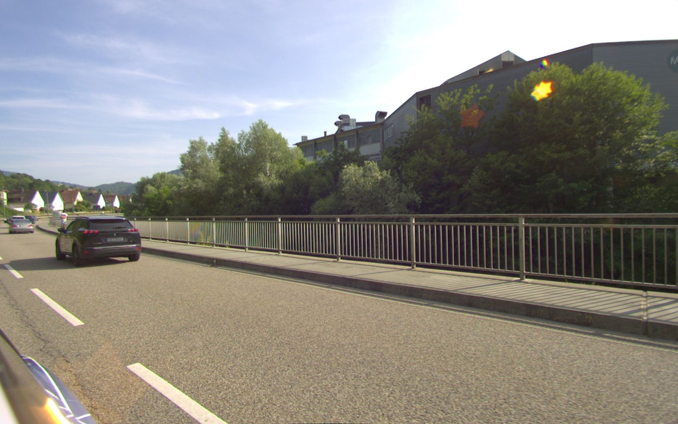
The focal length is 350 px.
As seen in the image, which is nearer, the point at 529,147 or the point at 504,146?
the point at 529,147

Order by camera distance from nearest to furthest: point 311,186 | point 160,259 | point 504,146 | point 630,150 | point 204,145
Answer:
point 160,259
point 630,150
point 504,146
point 311,186
point 204,145

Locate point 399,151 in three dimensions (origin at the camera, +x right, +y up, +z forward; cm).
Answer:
(746, 652, 3983)

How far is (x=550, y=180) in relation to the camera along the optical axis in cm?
2355

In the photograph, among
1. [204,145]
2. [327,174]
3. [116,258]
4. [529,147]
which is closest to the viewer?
[116,258]

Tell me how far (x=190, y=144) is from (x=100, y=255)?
46584 millimetres

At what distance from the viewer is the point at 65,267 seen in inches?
429

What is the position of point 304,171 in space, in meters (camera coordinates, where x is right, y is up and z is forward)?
(-3.40, 4.41, 40.77)

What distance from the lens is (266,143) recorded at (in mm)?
42686

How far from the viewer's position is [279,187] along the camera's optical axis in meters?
41.5

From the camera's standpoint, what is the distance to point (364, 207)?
28.4 m

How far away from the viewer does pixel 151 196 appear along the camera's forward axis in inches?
2906

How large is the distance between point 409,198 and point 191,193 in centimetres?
3481

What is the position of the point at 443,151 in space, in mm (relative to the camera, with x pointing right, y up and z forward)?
(9230, 4901, 29675)

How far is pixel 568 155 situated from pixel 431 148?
9703 mm

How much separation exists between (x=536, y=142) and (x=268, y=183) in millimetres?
26429

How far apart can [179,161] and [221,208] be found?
496 inches

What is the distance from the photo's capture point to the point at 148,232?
417 inches

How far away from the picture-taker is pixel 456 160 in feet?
110

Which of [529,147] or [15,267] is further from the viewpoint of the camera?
[529,147]

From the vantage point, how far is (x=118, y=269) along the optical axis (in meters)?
10.4

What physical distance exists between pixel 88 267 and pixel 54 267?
2.19 metres

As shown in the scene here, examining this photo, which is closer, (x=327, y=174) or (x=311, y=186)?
(x=311, y=186)
